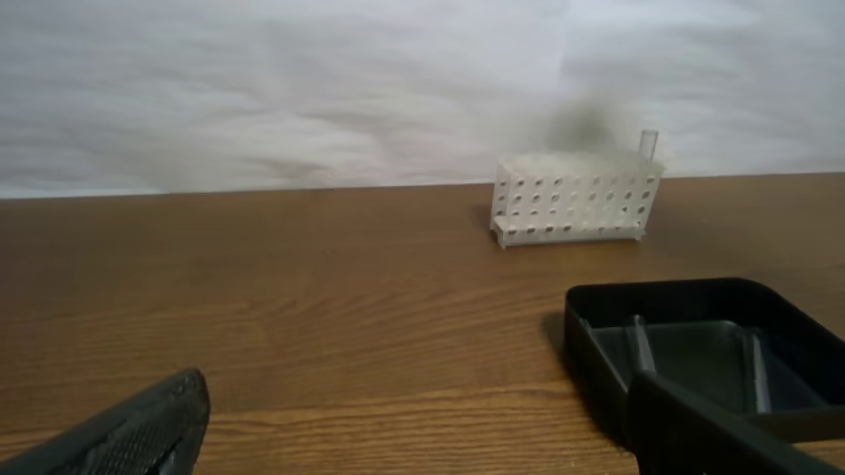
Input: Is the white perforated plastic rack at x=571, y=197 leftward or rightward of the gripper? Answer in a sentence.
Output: Compared with the jaws, the white perforated plastic rack at x=571, y=197 is off to the right.
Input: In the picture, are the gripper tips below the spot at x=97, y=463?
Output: No.
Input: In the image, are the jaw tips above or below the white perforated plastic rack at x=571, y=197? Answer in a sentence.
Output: The jaw tips appear below the white perforated plastic rack at x=571, y=197 in the image.
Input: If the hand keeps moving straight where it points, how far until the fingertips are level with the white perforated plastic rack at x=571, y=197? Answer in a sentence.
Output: The approach depth from the fingertips to the white perforated plastic rack at x=571, y=197 is about 38.0 cm.
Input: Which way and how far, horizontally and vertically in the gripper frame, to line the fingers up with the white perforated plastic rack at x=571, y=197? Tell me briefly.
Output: Go 16.3 cm to the right and 9.5 cm down.
